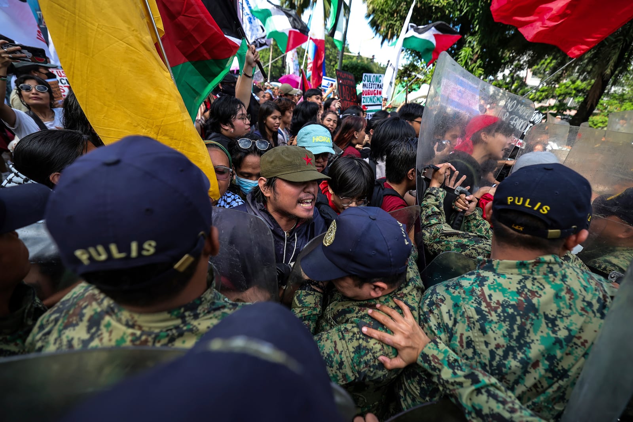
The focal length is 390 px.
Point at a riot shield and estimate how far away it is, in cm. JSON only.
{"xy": [468, 125], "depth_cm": 143.7}
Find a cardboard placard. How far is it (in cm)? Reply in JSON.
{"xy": [346, 88], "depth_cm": 454.2}
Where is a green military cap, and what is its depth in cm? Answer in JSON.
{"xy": [290, 164], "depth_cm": 129.8}
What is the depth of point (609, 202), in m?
1.321
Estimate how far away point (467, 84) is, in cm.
140.0
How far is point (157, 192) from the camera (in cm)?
58.2
